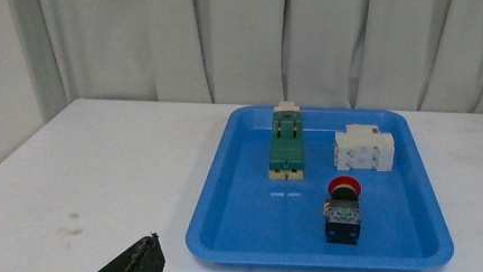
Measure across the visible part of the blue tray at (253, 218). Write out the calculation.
Physical size: about 25.7 cm
Edge pixels: (205, 185), (433, 191)
Size in the image = sqrt((433 - 205)^2 + (191 - 185)^2) = 228 px
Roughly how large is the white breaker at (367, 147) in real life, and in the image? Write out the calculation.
Physical size: about 7.6 cm
Edge pixels: (334, 146), (394, 148)
Size in the image = sqrt((394 - 334)^2 + (148 - 146)^2) = 60 px
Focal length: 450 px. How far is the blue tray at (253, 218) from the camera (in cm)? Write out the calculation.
Depth = focal length * physical size / size in the image = 450 * 25.7 / 228 = 50.7 cm
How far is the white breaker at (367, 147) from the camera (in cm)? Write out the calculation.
Depth = focal length * physical size / size in the image = 450 * 7.6 / 60 = 57.0 cm
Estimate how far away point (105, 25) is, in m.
0.677
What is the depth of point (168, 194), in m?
0.542
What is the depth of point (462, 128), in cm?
70.2
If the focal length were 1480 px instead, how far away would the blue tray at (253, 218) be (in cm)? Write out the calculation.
Depth = focal length * physical size / size in the image = 1480 * 25.7 / 228 = 166.8 cm
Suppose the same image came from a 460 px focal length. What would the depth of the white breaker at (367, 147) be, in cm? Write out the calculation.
Depth = focal length * physical size / size in the image = 460 * 7.6 / 60 = 58.3 cm
